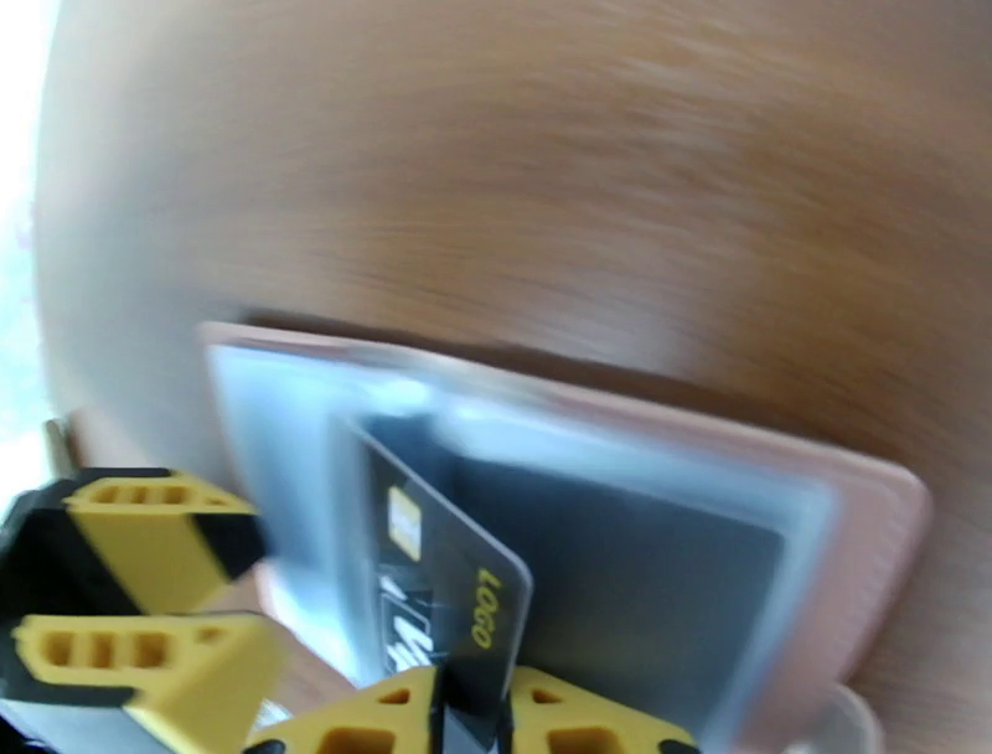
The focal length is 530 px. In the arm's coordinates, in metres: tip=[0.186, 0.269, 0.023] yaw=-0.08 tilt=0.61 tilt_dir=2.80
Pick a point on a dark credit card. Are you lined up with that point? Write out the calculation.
Dark credit card: pixel (476, 582)
Spot straight below the gripper: (497, 671)
Offset right in the image ≈ 0.000 m
Offset up in the image ≈ 0.026 m
Image right, in the arm's axes = (cos(yaw), sin(yaw)) = (cos(-0.08), sin(-0.08)) = (0.997, -0.080)
Image up, in the arm's axes = (-sin(yaw), cos(yaw)) = (0.080, 0.997)
Move = offset right · image right + offset up · image up = 0.000 · (0.997, -0.080) + 0.026 · (0.080, 0.997) = (0.002, 0.026) m
Goal = tip + move = (0.186, 0.269) + (0.002, 0.026) = (0.188, 0.295) m
Distance to move = √(0.002² + 0.026²) = 0.026 m
Lined up (within 0.02 m)? 0.026 ≥ 0.02, so no
